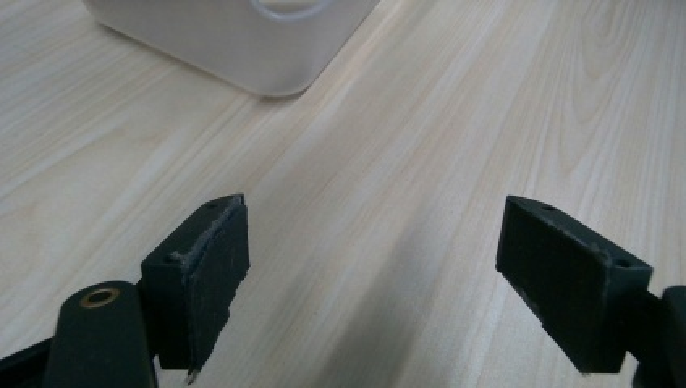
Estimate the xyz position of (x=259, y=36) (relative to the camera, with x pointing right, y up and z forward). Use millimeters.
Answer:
(-33, 63, 140)

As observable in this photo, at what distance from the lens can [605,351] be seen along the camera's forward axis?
0.209ft

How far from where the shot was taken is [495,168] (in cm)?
17.0

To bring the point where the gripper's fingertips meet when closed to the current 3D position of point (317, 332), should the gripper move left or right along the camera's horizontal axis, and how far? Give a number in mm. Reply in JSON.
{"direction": "left", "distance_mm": 19}

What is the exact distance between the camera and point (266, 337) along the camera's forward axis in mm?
122

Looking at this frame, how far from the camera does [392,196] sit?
0.511 ft

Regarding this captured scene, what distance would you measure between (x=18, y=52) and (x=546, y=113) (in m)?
0.273

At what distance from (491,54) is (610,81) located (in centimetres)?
7.5

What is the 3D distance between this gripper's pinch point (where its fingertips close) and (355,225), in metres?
0.034

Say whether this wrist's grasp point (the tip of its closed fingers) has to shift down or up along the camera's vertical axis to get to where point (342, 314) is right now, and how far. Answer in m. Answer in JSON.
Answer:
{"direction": "down", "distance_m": 0.037}

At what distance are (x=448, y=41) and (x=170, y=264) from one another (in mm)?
210

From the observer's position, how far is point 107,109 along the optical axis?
0.161 meters

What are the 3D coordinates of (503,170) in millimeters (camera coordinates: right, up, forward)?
(78, 12, 170)

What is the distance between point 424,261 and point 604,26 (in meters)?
0.232

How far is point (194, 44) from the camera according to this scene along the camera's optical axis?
160 mm

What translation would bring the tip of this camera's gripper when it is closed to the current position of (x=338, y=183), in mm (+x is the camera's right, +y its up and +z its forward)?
(-11, 12, 43)

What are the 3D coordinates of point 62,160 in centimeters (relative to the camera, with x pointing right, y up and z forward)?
(-11.8, 1.4, 14.6)

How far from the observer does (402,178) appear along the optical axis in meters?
0.161

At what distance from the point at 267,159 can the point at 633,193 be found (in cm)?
17.8

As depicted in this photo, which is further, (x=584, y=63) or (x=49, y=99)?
(x=584, y=63)

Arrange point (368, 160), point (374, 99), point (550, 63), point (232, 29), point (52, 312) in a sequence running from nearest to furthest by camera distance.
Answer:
point (52, 312), point (232, 29), point (368, 160), point (374, 99), point (550, 63)

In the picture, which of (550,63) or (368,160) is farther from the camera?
(550,63)

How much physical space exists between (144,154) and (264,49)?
0.227 ft

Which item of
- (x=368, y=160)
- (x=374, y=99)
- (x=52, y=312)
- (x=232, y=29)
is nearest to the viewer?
(x=52, y=312)

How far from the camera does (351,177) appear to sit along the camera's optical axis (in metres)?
0.159

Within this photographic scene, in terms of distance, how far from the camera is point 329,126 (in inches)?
6.74
